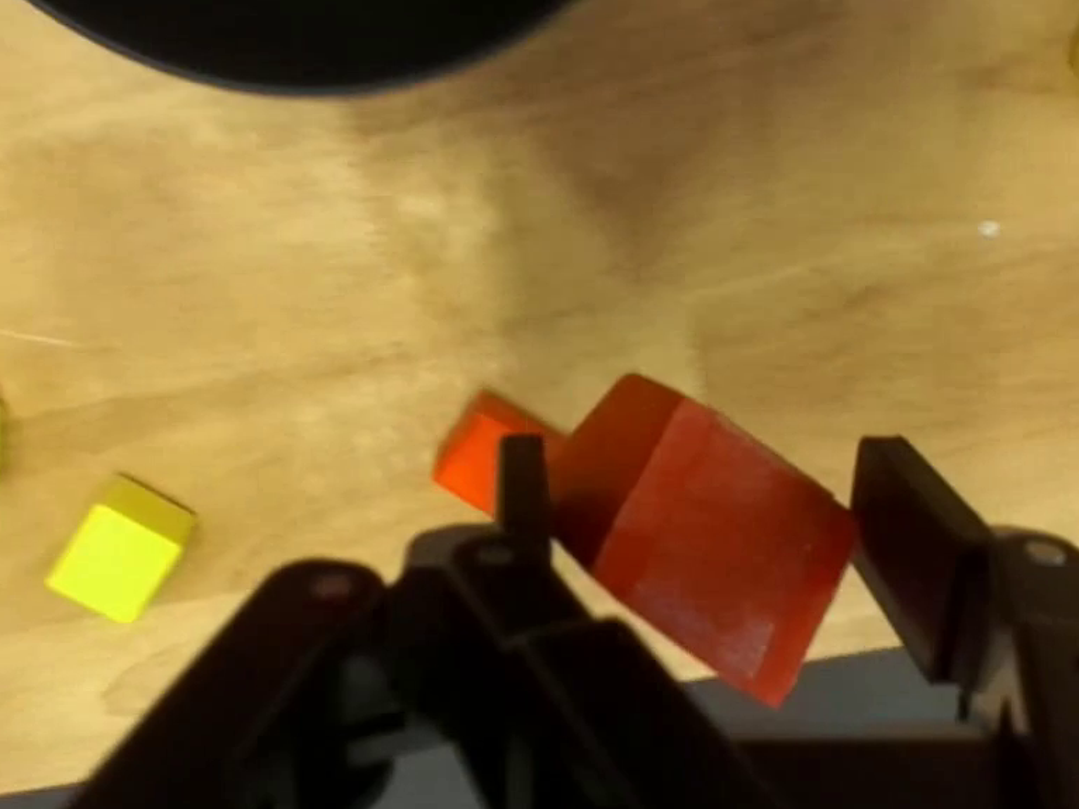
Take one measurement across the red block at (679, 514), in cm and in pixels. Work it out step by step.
Real size ≈ 4.6 cm
Opposite edges: (572, 435), (820, 618)
Apparent size = sqrt((820 - 572)^2 + (618 - 435)^2) = 308 px
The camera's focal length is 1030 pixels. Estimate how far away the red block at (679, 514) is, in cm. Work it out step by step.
Distance = focal length * real size / apparent size = 1030 * 4.6 / 308 = 15.4 cm
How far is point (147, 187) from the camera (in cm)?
28.0
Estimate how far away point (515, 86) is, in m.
0.270
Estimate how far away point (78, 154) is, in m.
0.276
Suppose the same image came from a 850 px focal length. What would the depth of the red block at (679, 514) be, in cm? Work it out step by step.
Distance = focal length * real size / apparent size = 850 * 4.6 / 308 = 12.7 cm
